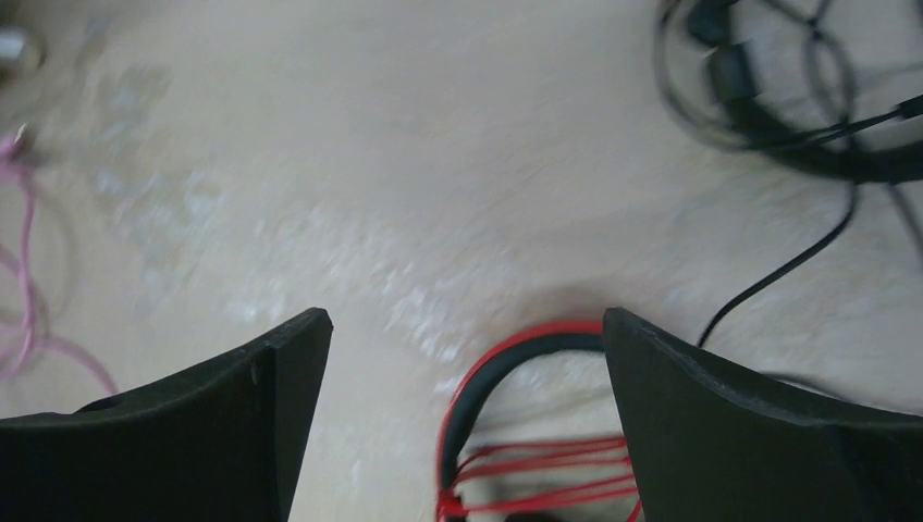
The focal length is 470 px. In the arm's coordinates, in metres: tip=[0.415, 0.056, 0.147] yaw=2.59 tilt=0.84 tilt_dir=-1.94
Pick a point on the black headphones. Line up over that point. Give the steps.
Black headphones: pixel (893, 165)
Going straight down, the gripper lands at: (514, 276)
Offset right in the image ≈ 0.180 m
Offset up in the image ≈ 0.057 m
Image right, in the arm's axes = (cos(yaw), sin(yaw)) = (cos(2.59), sin(2.59)) = (-0.852, 0.524)
Image up, in the arm's axes = (-sin(yaw), cos(yaw)) = (-0.524, -0.852)
Move = offset right × image right + offset up × image up = 0.180 × (-0.852, 0.524) + 0.057 × (-0.524, -0.852) = (-0.183, 0.046) m
Goal = tip + move = (0.415, 0.056) + (-0.183, 0.046) = (0.232, 0.102) m
Length of the move = √((-0.183)² + 0.046²) = 0.189 m
Already lined up (within 0.02 m)? 0.189 ≥ 0.02, so no
